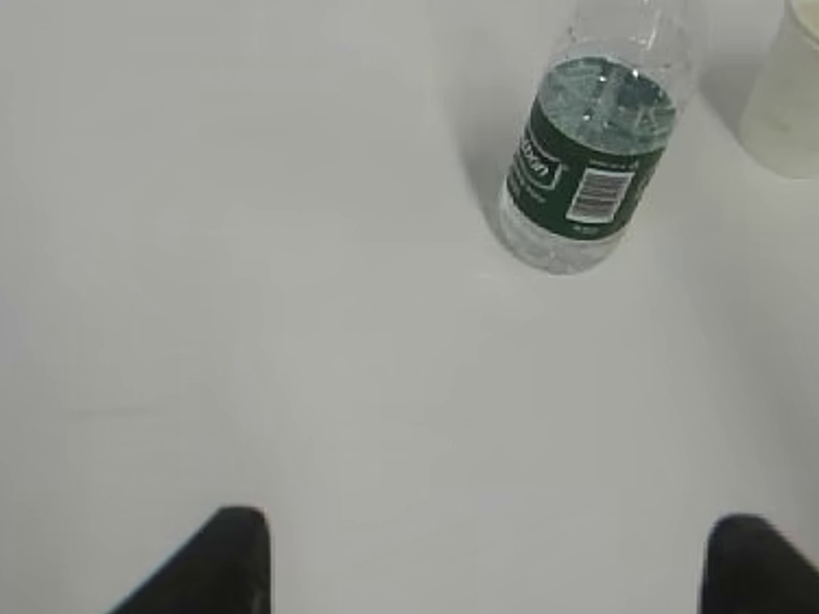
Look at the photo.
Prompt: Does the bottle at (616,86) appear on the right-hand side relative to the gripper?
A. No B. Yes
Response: B

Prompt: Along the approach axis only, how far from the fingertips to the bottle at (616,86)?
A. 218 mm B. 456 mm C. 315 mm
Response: C

